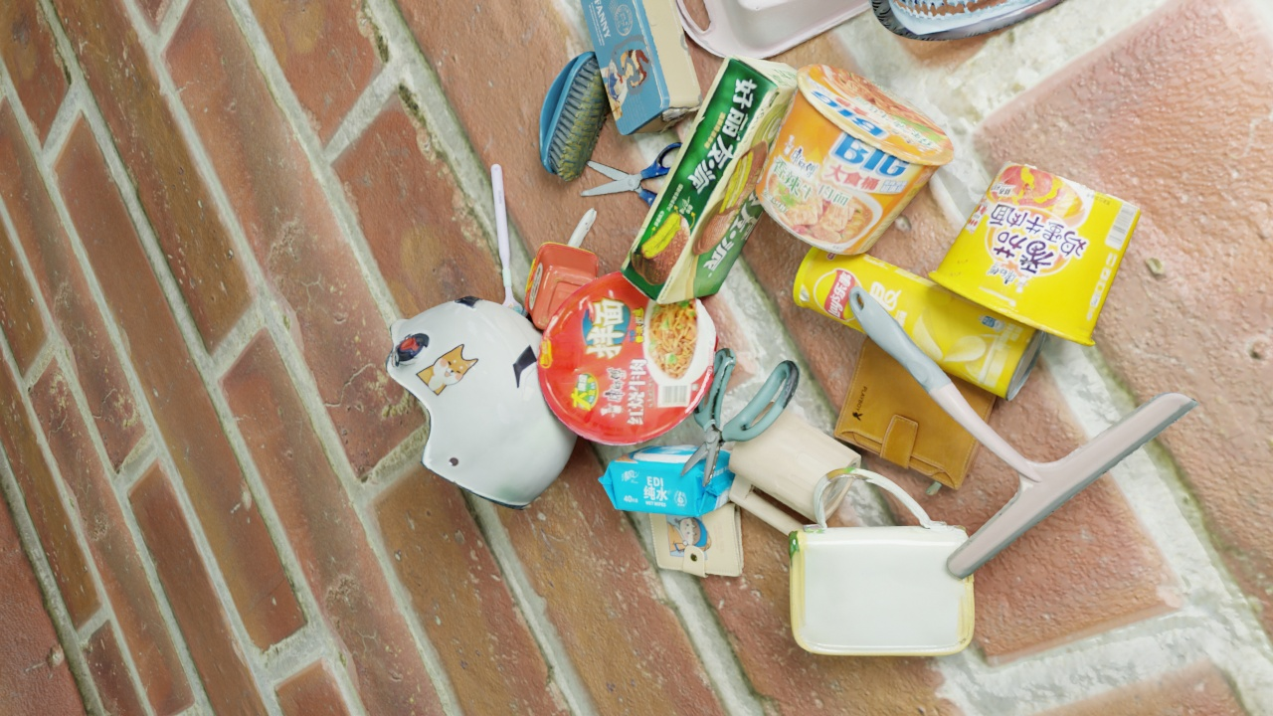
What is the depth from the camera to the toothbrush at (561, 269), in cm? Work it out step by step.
Edges: (593, 208), (539, 330)
Physical size across the line of sight ≈ 16.0 cm
Apparent size = √((593 - 539)² + (330 - 208)²) = 133 px
Focal length ≈ 910 px
Distance = focal length · physical size / apparent size = 910 · 16.0 / 133 = 109.5 cm
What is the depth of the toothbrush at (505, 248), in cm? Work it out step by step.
Edges: (491, 165), (514, 310)
Physical size across the line of sight ≈ 18.2 cm
Apparent size = √((514 - 491)² + (310 - 165)²) = 147 px
Distance = focal length · physical size / apparent size = 910 · 18.2 / 147 = 112.7 cm
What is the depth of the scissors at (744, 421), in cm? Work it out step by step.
Edges: (728, 348), (682, 475)
Physical size across the line of sight ≈ 13.3 cm
Apparent size = √((728 - 682)² + (475 - 348)²) = 135 px
Distance = focal length · physical size / apparent size = 910 · 13.3 / 135 = 89.7 cm
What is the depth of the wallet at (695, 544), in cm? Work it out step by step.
Edges: (652, 539), (742, 540)
Physical size across the line of sight ≈ 10.1 cm
Apparent size = √((742 - 652)² + (540 - 539)²) = 90 px
Distance = focal length · physical size / apparent size = 910 · 10.1 / 90 = 102.1 cm
